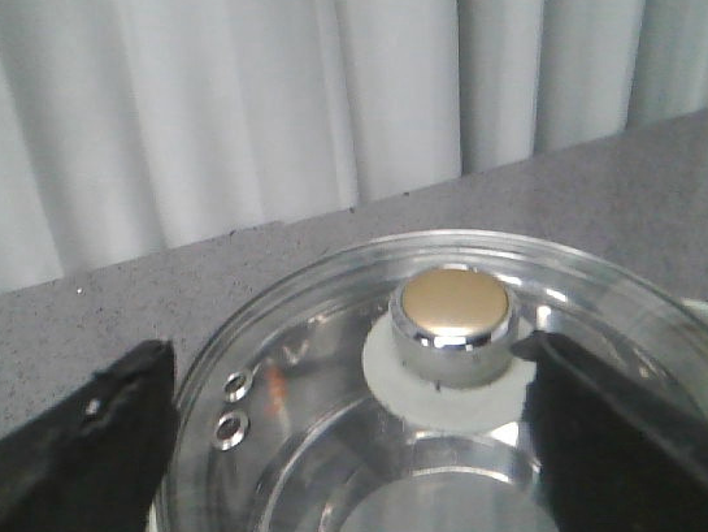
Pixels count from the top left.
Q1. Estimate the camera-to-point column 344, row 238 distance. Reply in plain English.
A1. Roughly 60.8 centimeters.

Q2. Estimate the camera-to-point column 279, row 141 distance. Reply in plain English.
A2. It's 59.8 centimeters away.

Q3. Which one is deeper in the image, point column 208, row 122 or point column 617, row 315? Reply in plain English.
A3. point column 208, row 122

